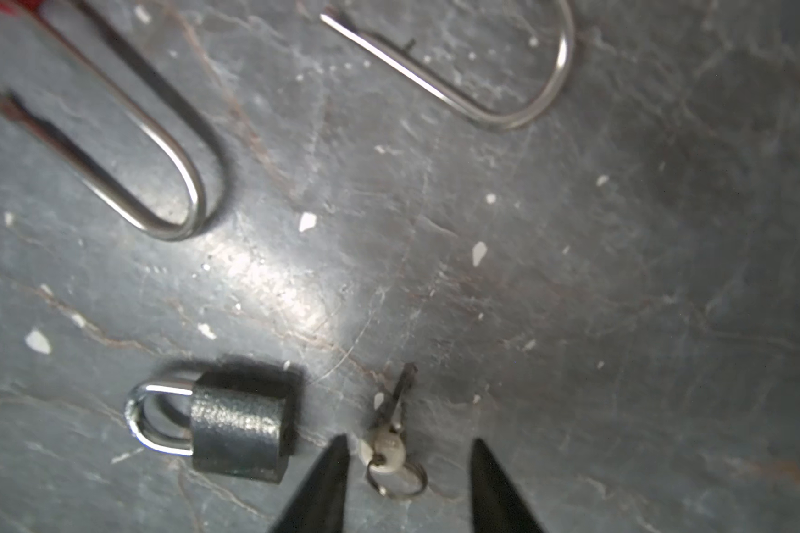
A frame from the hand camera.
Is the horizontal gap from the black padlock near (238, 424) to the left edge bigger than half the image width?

no

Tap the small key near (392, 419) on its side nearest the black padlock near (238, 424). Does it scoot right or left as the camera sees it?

right

